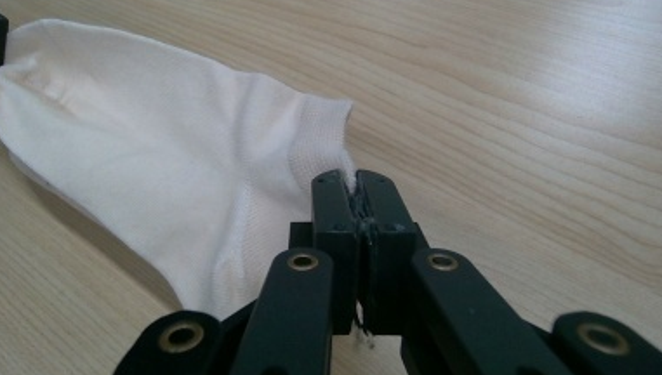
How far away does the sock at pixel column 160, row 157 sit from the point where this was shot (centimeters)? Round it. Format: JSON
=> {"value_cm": 15}
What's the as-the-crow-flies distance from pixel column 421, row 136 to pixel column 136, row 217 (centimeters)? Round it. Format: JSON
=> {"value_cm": 13}
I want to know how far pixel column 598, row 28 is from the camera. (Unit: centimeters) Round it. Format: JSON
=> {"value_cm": 22}
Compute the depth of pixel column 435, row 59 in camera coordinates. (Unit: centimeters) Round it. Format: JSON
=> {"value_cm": 21}
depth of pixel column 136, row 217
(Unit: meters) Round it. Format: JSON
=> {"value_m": 0.13}
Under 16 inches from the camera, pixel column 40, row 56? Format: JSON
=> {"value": true}
